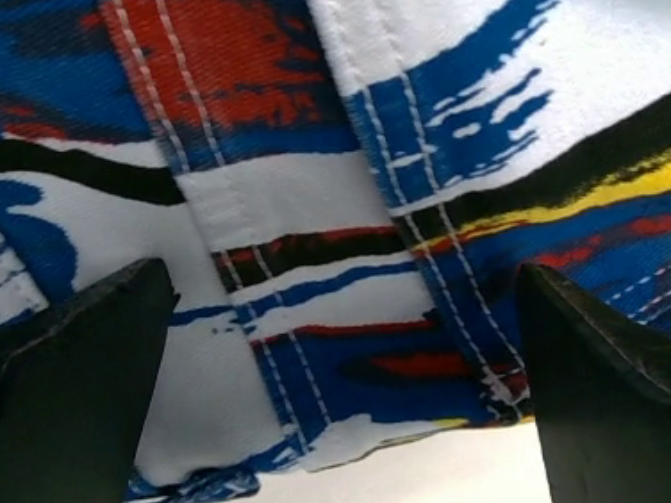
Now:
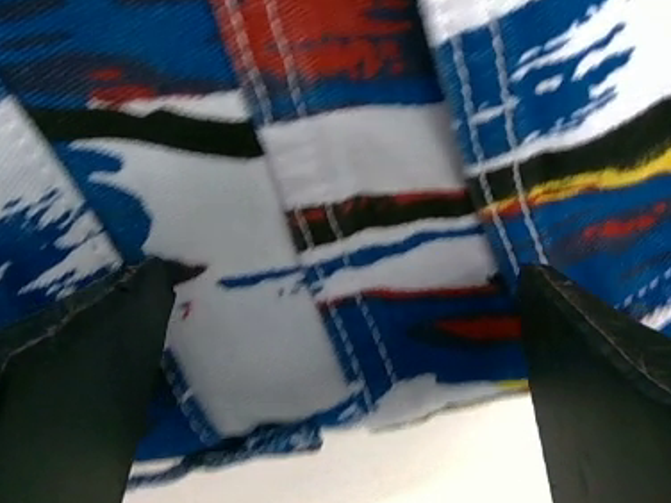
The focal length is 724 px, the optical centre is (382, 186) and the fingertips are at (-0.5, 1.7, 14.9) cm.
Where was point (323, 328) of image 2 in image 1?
[257, 368]
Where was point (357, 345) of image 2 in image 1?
[290, 386]
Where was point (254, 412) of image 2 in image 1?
[188, 459]
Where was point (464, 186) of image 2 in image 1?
[393, 224]
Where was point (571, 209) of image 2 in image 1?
[505, 244]
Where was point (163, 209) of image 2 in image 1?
[88, 242]
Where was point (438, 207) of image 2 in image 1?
[368, 245]
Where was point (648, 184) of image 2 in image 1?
[580, 218]
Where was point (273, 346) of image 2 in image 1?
[207, 388]
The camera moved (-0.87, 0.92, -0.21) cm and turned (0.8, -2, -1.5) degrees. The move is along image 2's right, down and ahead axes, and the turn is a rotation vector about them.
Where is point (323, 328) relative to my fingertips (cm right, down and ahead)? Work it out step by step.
Match in image 1: (257, 368)
Lens distortion: small
Corrected for the turn = (257, 368) rotated by (-0.8, 2, 1.5) degrees = (278, 375)
Disparity in y = 375 - 328 = 47 px
Pixels from centre = 375 - 186 = 189 px
Depth = (focal length * move down - pixels from centre * move ahead) / disparity = (724 * 0.92 - 189 * (-0.21)) / 47 = (666.08 - (-39.69)) / 47 = 705.77 / 47 = 15.0 cm
Right of the camera = (x - centre x) * depth / focal length = (323 - 382) * 15.0 / 724 = -1.2 cm
Down from the camera = (y - centre y) * depth / focal length = (328 - 186) * 15.0 / 724 = 2.9 cm
Offset = (right, down, depth) - fingertips = (-1.2, 2.9, 15.0) - (-0.5, 1.7, 14.9) = (-0.7, 1.2, 0.1) cm
If I closed now, would that point be between the fingertips? yes
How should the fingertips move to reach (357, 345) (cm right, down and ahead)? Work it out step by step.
Match in image 1: (290, 386)
Lens distortion: small
Corrected for the turn = (290, 386) rotated by (-0.8, 2, 1.5) degrees = (310, 394)
Disparity in y = 394 - 345 = 49 px
Pixels from centre = 394 - 186 = 208 px
Depth = (focal length * move down - pixels from centre * move ahead) / disparity = (724 * 0.92 - 208 * (-0.21)) / 49 = (666.08 - (-43.68)) / 49 = 709.76 / 49 = 14.5 cm
Right of the camera = (x - centre x) * depth / focal length = (357 - 382) * 14.5 / 724 = -0.5 cm
Down from the camera = (y - centre y) * depth / focal length = (345 - 186) * 14.5 / 724 = 3.2 cm
Offset = (right, down, depth) - fingertips = (-0.5, 3.2, 14.5) - (-0.5, 1.7, 14.9) = (0.0, 1.5, -0.4) cm
If I closed now, would that point be between the fingertips? yes
